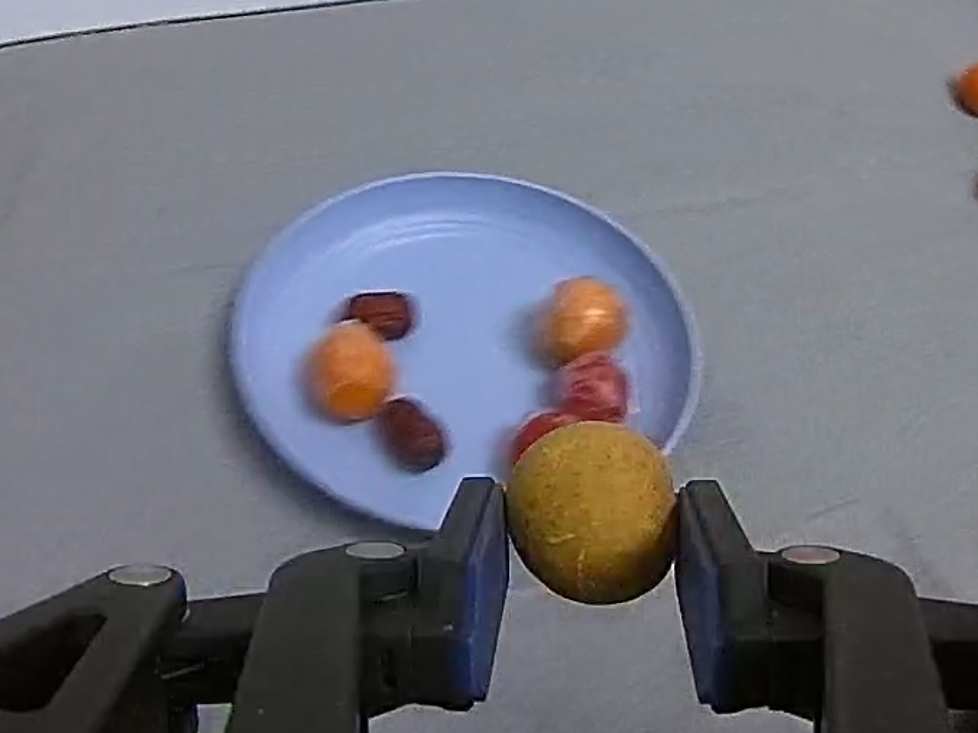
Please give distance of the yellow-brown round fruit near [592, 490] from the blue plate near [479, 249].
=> 38 centimetres
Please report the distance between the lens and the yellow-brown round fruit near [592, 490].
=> 13 centimetres
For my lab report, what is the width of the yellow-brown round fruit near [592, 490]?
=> 2 centimetres
